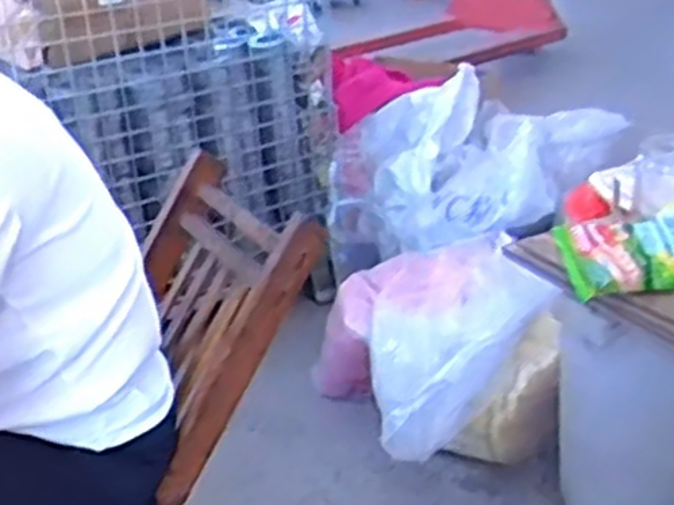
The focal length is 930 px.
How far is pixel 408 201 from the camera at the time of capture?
1.990 meters

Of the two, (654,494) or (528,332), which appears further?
(528,332)

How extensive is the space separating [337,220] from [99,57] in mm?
613

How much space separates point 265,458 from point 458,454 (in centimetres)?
33.7

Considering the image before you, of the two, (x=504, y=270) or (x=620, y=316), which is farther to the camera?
(x=504, y=270)

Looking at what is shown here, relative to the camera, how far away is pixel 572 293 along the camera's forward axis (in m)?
1.199

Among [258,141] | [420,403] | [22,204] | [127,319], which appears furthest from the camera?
[258,141]

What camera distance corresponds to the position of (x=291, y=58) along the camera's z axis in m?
1.888

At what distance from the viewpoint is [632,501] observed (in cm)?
133.0

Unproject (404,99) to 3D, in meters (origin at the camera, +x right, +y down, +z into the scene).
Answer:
(0.147, -0.333, 2.018)

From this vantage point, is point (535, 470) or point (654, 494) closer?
point (654, 494)

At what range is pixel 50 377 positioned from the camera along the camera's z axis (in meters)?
0.913

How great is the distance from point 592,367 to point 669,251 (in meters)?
0.203

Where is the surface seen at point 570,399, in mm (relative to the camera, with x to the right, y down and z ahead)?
(327, 205, 1300)

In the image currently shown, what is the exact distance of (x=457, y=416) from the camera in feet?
4.864

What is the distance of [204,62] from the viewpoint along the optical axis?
1.830 meters

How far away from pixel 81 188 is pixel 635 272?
0.653 metres

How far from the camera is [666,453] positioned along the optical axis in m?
1.288

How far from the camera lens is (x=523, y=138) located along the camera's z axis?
175.5cm

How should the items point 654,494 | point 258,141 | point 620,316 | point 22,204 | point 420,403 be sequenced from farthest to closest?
point 258,141 → point 420,403 → point 654,494 → point 620,316 → point 22,204

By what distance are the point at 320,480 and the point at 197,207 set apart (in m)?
0.561

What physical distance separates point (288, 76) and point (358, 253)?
39.6 cm

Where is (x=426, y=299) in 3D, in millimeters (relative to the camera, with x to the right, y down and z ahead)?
(158, 83, 1645)
